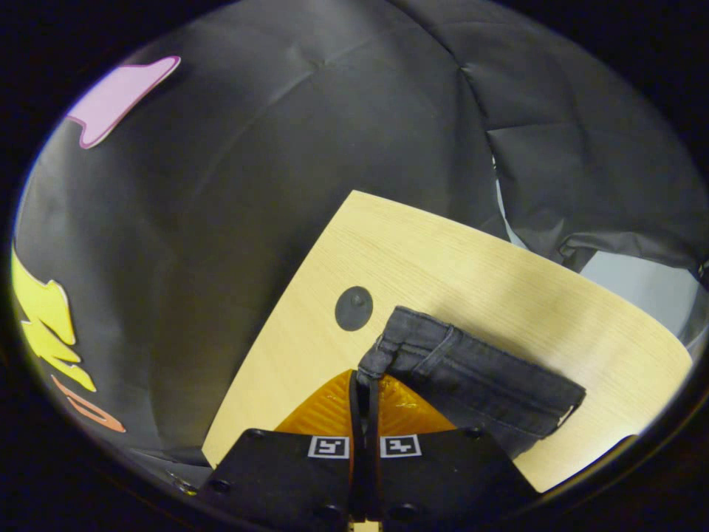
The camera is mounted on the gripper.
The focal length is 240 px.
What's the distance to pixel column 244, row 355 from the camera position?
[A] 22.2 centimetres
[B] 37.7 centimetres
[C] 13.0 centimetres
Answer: B
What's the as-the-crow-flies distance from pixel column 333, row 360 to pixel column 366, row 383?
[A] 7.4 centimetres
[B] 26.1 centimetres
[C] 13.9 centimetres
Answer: C
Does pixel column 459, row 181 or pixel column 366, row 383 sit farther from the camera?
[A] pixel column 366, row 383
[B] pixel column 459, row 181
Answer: B
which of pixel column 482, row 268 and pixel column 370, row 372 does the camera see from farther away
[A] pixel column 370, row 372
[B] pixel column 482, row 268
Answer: B
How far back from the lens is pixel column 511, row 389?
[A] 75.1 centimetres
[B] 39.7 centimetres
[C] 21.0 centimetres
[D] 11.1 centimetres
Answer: D
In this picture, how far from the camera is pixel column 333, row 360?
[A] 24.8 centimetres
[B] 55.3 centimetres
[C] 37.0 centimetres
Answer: A
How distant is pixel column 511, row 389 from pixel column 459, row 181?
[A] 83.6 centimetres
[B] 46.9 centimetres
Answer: B
